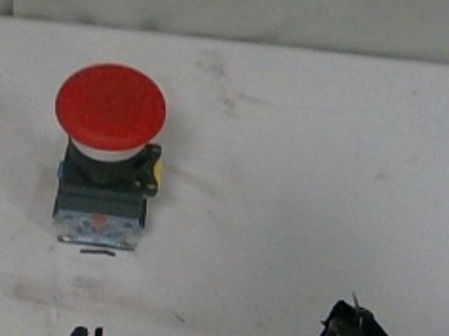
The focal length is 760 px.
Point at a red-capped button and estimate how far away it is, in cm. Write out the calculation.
Location: (109, 107)
Edges: (56, 108), (164, 108)
Apparent size = 164 - 56 = 108 px
Actual size ~ 3.7 cm
Depth = focal length * actual size / apparent size = 760 * 3.7 / 108 = 26.0 cm
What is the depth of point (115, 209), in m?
0.290
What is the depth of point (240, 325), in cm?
29.7
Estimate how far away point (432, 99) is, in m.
0.377
